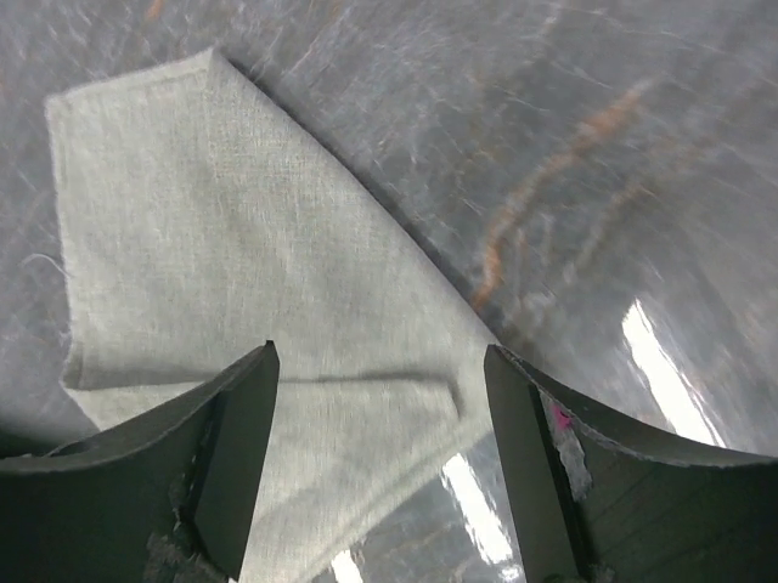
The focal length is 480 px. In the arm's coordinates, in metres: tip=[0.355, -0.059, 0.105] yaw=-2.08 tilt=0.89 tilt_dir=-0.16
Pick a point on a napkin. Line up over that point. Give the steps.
Napkin: at (219, 243)
Going straight down, the gripper lands at: (446, 331)
Offset right in the image: about -0.143 m
Offset up in the image: about 0.045 m
Image right, in the arm's axes = (cos(yaw), sin(yaw)) = (cos(-2.08), sin(-2.08)) = (-0.487, -0.873)
Image up, in the arm's axes = (-sin(yaw), cos(yaw)) = (0.873, -0.487)
Move = offset right * image right + offset up * image up = -0.143 * (-0.487, -0.873) + 0.045 * (0.873, -0.487) = (0.109, 0.103) m
Target = tip + move = (0.355, -0.059) + (0.109, 0.103) = (0.464, 0.044) m
Length of the move = sqrt(0.109^2 + 0.103^2) = 0.150 m
Lined up before moving (within 0.02 m)? 0.150 >= 0.02, so no
